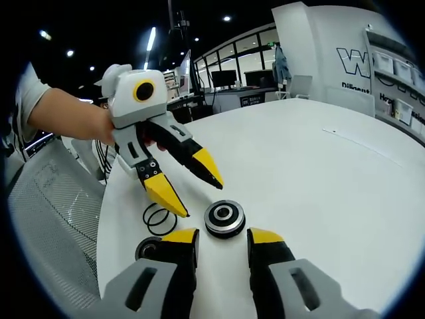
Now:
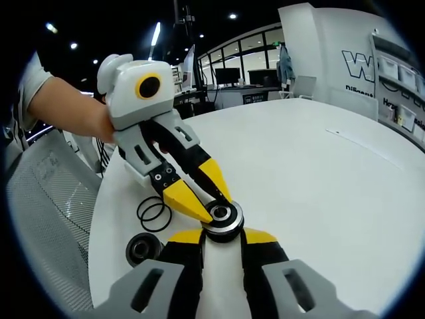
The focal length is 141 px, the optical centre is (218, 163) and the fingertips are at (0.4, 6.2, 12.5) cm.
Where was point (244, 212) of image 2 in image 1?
[244, 211]
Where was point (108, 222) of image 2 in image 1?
[114, 228]
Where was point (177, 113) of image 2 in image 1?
[171, 114]
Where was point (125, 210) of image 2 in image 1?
[130, 215]
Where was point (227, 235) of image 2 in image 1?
[229, 233]
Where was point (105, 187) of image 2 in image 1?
[109, 193]
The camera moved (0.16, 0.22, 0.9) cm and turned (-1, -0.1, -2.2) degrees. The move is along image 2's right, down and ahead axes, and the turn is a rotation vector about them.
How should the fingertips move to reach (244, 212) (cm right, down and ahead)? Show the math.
In image 1: (244, 211)
Lens distortion: small
With the camera's turn undone = (244, 211) rotated by (1, 0.1, 2.2) degrees = (242, 209)
Disparity in y = 209 - 212 = -3 px, too small to triangulate
Depth ~ 14.5 cm
Right of the camera ~ 2.7 cm
Down from the camera ~ 5.3 cm
From the fingertips = (right, down, depth) - fingertips = (2.7, 5.3, 14.5) - (0.4, 6.2, 12.5) = (2.3, -0.9, 2.0) cm
Between the fingers? no
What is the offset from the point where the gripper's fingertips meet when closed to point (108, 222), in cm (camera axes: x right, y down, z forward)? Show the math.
In image 1: (114, 228)
Lens distortion: too large to triangulate
Depth ~ 14.5 cm
Right of the camera ~ -16.1 cm
Down from the camera ~ 8.6 cm
From the fingertips = (right, down, depth) - fingertips = (-16.1, 8.6, 14.5) - (0.4, 6.2, 12.5) = (-16.5, 2.4, 2.0) cm
Between the fingers? no
